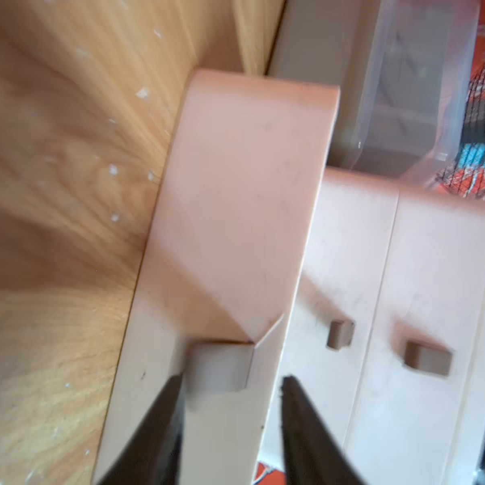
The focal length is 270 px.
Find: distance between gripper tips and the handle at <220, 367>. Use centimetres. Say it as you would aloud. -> two centimetres
